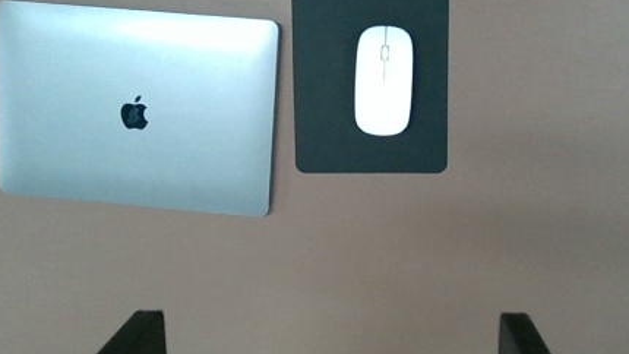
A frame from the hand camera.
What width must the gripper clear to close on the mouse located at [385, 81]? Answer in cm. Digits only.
6.1
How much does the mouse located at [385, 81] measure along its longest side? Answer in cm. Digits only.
11.3
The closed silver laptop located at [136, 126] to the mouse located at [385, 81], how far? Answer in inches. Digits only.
10.7
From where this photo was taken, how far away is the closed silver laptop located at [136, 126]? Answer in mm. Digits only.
611
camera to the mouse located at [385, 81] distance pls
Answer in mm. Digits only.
588
